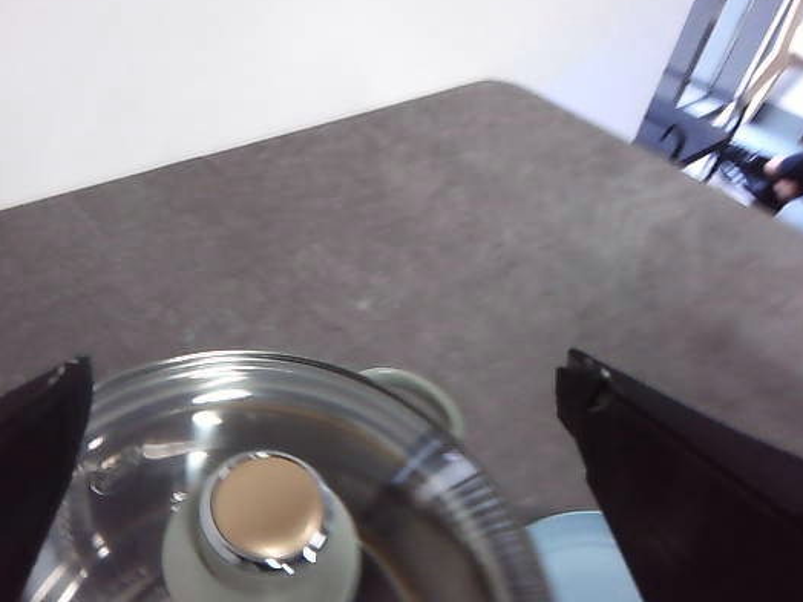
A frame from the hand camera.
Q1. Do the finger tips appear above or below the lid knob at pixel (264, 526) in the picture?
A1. In the picture, the finger tips are above the lid knob at pixel (264, 526).

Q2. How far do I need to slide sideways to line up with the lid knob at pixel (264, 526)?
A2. Roughly 2.2cm to the left.

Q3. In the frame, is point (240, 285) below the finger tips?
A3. No.

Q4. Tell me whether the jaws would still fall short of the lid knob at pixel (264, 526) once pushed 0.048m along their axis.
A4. yes

